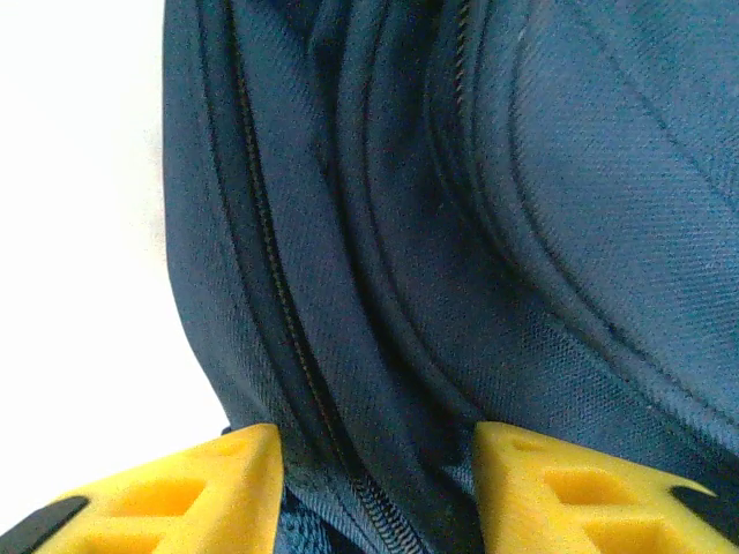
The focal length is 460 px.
The backpack at (554, 231) is at a depth of 0.079m.
Taking depth into account, the spot at (40, 218) and the backpack at (554, 231) are 0.120m apart.
In camera coordinates, the zipper at (293, 332) has a depth of 0.088m.
